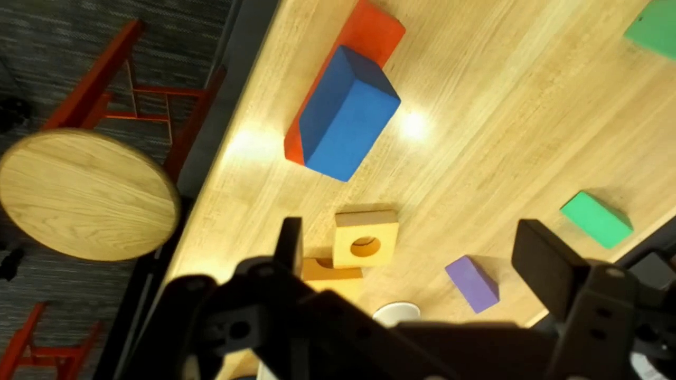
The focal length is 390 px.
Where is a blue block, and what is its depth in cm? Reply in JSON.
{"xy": [353, 103], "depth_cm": 25.5}
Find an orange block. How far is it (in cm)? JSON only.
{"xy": [372, 33], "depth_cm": 30.5}
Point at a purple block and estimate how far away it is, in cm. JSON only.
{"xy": [477, 286], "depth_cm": 53.3}
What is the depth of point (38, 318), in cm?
176.1
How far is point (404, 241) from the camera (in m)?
0.502
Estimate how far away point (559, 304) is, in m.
0.128
